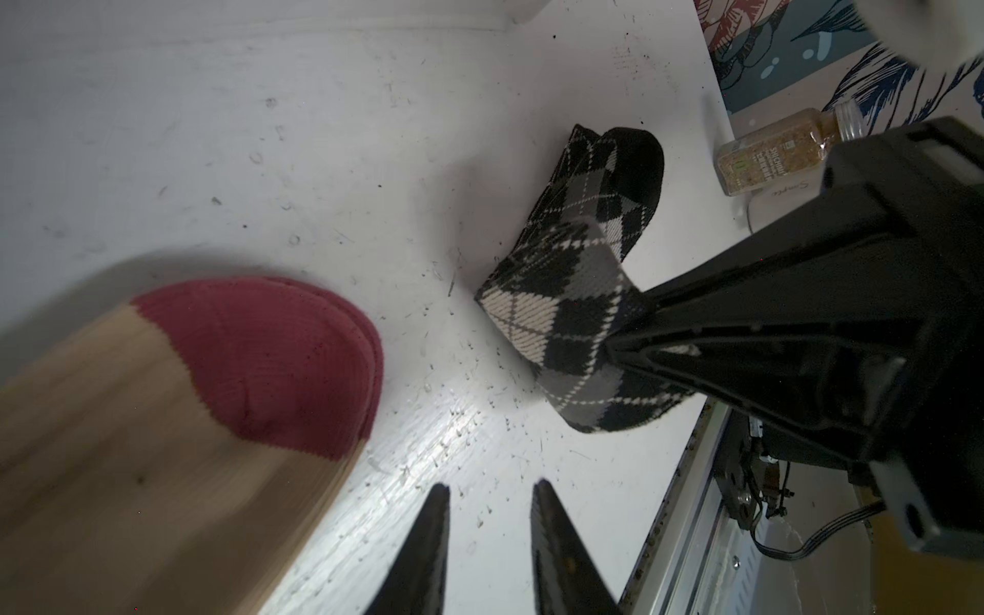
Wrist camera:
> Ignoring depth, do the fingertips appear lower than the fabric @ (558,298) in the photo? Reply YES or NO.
YES
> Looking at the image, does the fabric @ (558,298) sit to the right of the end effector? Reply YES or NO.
YES
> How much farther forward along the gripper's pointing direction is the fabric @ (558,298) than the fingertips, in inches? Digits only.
1.8
